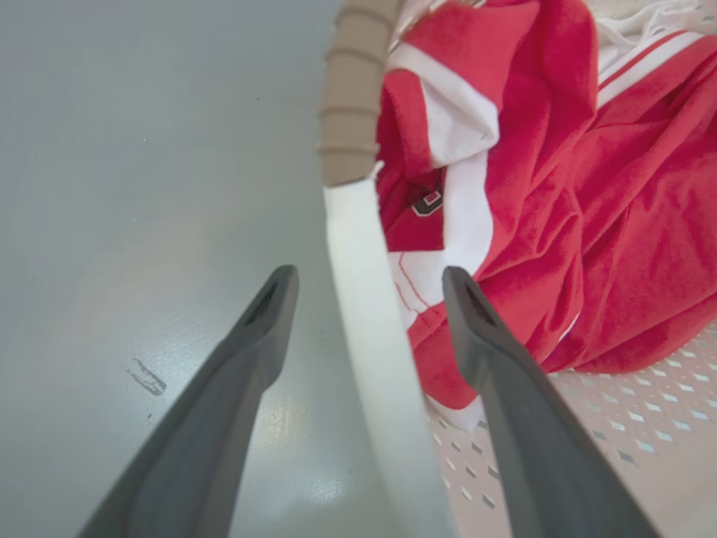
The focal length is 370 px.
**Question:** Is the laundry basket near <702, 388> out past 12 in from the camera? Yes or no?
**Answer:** no

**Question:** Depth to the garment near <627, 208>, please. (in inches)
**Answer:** around 6.7 in

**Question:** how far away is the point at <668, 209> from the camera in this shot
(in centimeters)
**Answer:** around 17.5 cm

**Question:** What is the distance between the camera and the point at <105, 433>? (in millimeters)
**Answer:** around 200 mm

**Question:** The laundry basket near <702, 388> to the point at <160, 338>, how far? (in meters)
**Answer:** around 0.284 m

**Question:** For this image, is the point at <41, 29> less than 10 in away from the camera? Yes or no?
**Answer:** yes

